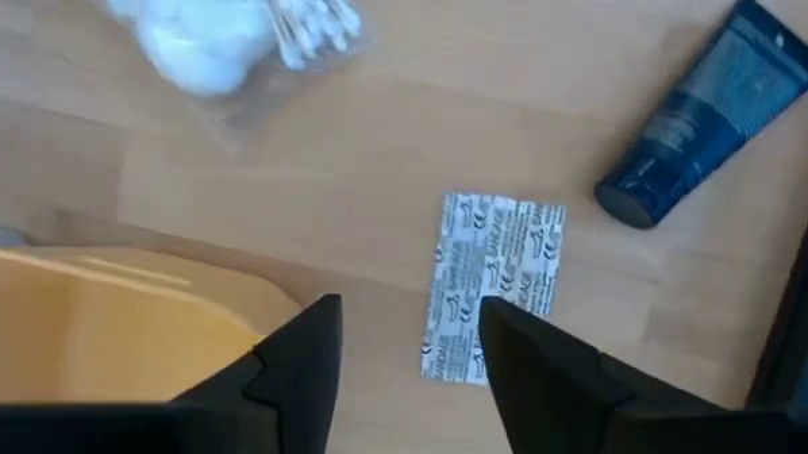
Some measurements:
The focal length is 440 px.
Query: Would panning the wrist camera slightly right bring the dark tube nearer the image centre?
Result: yes
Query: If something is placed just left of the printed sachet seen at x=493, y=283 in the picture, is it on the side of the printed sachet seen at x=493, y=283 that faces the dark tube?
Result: no
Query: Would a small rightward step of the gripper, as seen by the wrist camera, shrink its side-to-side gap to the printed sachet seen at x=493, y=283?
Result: yes
